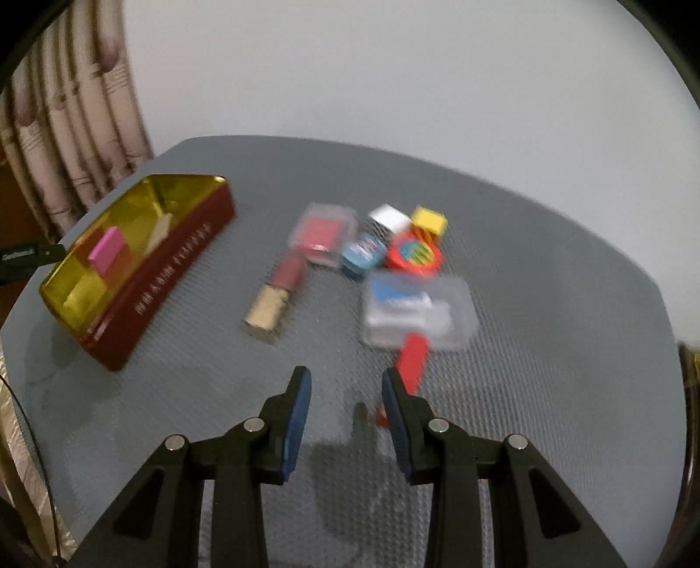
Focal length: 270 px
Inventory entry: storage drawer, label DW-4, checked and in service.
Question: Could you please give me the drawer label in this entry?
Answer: DW-4

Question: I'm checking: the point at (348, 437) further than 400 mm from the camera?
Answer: no

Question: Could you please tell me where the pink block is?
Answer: The pink block is inside the open dark red box with the gold-coloured interior.

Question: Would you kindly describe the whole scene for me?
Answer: Two dark gripper fingers reach over a grey tabletop holding a group of small colourful objects, including clear plastic containers, cubes and round items. An open dark red box with a gold-coloured interior sits on the left with a few pieces inside. Behind the table are a pale wall and a patterned curtain.

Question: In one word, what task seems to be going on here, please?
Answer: Sorting

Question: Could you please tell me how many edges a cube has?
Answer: Twelve edges

